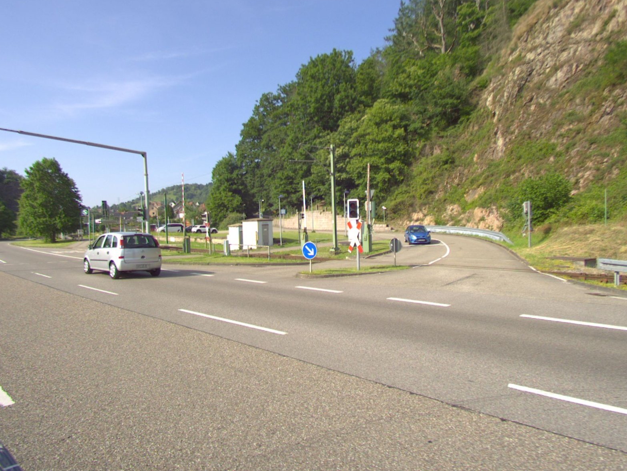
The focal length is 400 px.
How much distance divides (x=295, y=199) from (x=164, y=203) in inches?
1071

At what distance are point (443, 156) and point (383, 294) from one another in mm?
45248

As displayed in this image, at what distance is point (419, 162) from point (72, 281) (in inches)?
1896

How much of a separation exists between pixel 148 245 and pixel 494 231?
27338 mm

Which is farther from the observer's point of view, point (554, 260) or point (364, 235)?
point (364, 235)

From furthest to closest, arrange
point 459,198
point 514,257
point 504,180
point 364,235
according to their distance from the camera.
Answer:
point 459,198
point 504,180
point 364,235
point 514,257

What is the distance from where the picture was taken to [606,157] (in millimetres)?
30146

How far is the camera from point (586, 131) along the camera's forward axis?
34.9m

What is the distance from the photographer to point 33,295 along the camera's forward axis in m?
8.95

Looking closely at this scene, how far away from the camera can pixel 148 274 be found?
550 inches

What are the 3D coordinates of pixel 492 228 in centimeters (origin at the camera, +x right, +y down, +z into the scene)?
(1640, -63, 3753)

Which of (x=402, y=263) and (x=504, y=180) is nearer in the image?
(x=402, y=263)

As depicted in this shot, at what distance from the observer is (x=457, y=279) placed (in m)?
12.8

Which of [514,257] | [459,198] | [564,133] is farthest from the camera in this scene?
[459,198]

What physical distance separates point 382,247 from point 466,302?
1951 centimetres

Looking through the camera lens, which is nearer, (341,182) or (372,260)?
(372,260)

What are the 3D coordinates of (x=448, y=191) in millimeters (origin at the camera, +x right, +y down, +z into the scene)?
(16235, -5071, 48729)

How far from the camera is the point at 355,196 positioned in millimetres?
57310

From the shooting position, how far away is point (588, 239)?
20.5 metres

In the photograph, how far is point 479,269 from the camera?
51.1ft

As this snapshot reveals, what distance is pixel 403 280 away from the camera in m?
12.6

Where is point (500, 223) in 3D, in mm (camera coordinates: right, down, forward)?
(16594, -993, 36382)

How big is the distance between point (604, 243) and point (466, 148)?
108ft
